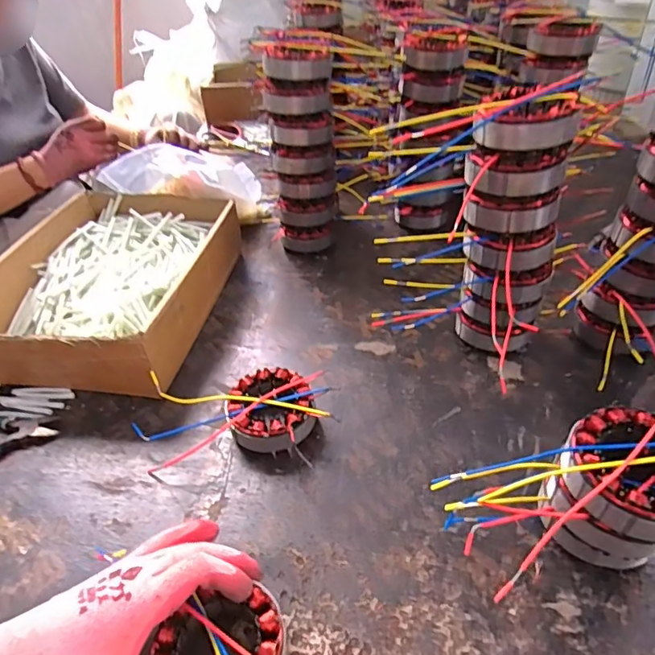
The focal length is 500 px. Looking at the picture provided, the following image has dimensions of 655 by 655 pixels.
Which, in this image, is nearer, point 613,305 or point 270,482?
point 270,482

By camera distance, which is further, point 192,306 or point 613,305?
point 192,306

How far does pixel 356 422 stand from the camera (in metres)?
0.499

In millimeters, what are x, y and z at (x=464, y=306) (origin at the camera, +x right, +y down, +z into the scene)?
(154, -24, 558)

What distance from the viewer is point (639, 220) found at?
47.8 centimetres

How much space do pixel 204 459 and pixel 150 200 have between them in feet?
1.404

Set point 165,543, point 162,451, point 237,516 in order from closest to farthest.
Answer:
point 165,543
point 237,516
point 162,451

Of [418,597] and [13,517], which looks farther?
[13,517]

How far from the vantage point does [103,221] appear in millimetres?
724

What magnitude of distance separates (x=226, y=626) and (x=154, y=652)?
0.055m

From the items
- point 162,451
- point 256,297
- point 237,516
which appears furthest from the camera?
point 256,297

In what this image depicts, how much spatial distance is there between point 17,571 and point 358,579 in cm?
27.6

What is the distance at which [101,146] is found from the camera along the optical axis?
854 millimetres

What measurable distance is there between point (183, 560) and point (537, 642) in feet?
0.828

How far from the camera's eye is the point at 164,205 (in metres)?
0.727

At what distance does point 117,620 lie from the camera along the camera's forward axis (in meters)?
0.300

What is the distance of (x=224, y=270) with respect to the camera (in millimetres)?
686

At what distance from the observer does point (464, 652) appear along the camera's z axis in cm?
34.4

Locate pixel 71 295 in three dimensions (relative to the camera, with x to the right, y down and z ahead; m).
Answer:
(-0.320, -0.040, 0.619)

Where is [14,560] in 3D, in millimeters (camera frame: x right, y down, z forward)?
(-258, 192, 409)

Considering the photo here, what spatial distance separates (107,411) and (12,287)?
0.714 ft

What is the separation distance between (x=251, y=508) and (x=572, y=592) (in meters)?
0.261

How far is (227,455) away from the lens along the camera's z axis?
48.1 centimetres
